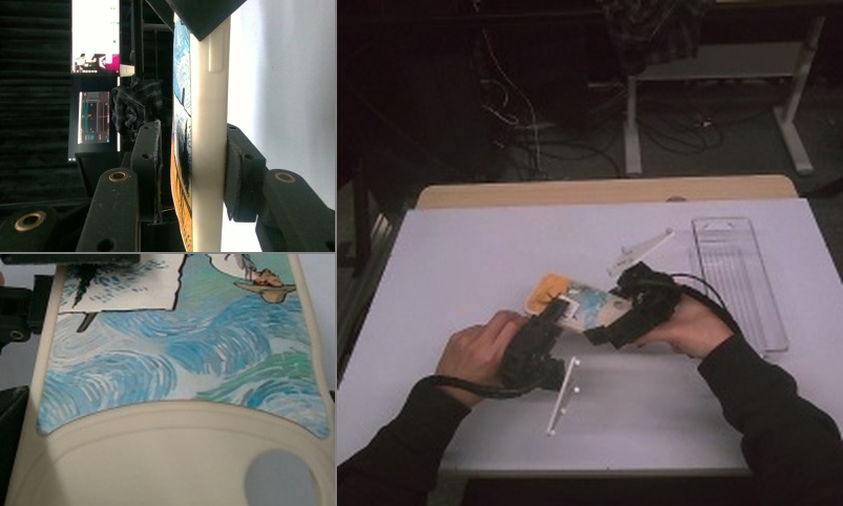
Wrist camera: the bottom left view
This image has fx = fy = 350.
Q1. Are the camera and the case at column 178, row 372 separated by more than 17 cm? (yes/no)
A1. No.

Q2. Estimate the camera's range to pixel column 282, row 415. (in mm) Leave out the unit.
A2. 80

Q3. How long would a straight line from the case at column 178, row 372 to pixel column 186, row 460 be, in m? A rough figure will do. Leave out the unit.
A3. 0.02

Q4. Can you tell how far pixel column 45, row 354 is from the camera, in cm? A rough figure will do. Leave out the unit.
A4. 9

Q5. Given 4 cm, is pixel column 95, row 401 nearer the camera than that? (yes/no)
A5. No.

